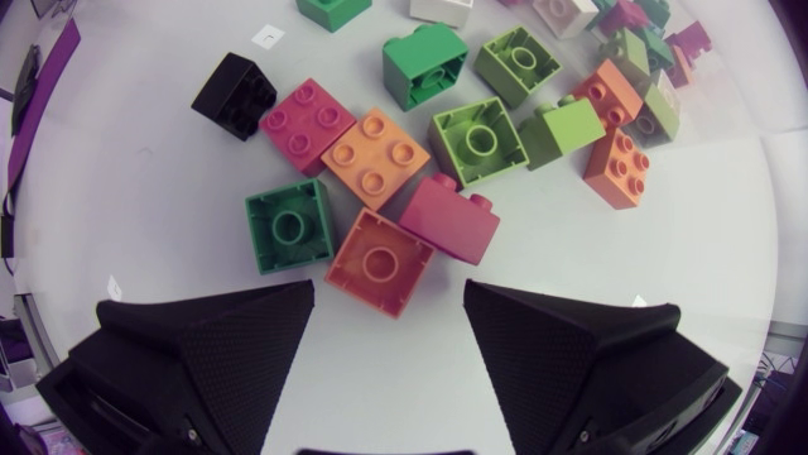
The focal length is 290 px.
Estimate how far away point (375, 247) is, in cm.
10.6
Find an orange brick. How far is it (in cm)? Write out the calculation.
Location: (378, 263)
Opposite edges: (344, 243), (417, 283)
Apparent size = sqrt((417 - 344)^2 + (283 - 243)^2) = 83 px
Real size ≈ 3.1 cm
Distance from the camera = focal length * real size / apparent size = 290 * 3.1 / 83 = 10.8 cm
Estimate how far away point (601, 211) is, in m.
0.129
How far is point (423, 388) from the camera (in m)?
0.121
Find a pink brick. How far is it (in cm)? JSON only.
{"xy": [450, 218], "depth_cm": 9.7}
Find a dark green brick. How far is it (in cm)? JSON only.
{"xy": [289, 226], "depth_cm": 11.6}
